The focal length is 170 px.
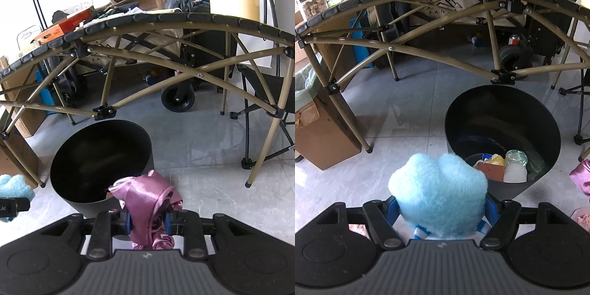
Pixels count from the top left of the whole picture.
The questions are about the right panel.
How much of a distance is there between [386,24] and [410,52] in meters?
0.48

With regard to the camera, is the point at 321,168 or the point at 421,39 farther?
the point at 421,39

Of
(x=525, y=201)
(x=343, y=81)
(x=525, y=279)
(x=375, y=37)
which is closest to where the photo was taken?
(x=525, y=279)

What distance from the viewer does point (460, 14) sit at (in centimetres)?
20.1

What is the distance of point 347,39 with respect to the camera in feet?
0.73

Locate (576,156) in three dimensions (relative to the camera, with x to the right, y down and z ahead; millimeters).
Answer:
(534, 34, 517)

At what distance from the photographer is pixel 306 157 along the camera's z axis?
47.1 cm

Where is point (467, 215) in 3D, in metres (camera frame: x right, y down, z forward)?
(0.017, 0.047, 0.110)

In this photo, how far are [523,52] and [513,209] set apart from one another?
767 mm

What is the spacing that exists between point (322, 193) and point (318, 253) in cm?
64.8

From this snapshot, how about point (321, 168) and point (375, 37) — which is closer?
point (321, 168)

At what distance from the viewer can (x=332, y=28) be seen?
55.7cm

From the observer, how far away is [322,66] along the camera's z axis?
1.318 ft

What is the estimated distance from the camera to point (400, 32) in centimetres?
61.8

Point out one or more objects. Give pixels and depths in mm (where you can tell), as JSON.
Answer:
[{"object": "white container", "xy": [514, 174], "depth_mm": 373}, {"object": "yellow scrap", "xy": [496, 160], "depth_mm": 450}, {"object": "clear glass jar", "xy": [516, 157]}, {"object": "brown block", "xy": [490, 171], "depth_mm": 409}, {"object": "grey floor", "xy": [402, 100], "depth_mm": 726}, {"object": "fluffy blue plush", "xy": [438, 195], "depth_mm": 108}]

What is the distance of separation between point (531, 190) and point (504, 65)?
572 millimetres

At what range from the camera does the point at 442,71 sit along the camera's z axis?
0.82m

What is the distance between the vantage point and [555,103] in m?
0.66
